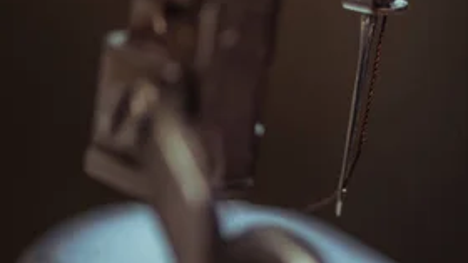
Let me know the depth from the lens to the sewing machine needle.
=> 27 cm
